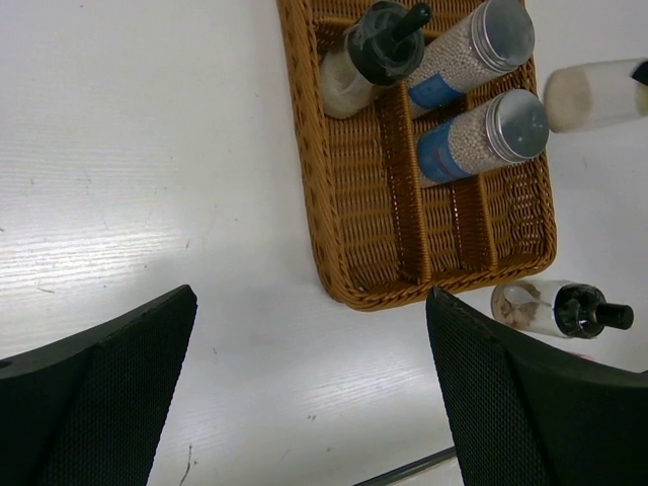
- The silver-capped jar at (504, 132): how long? I need it in cm. Format: JSON
- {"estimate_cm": 11.9}
- To pick up the silver-capped jar at (504, 132), how wide is it across? I need it in cm. Format: JSON
- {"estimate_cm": 5.3}
- From where this photo was taken, how far away is the condiment bottle at (379, 51)? I need it in cm. Format: JSON
- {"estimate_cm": 31.5}
- How far apart are the silver-capped jar at (504, 132) and the wicker tray at (390, 240) in real space, point to point? I need it in cm. Format: JSON
- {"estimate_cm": 16.8}
- How far is the wicker tray from where the picture was taken? I need it in cm. Format: JSON
- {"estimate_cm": 44.0}
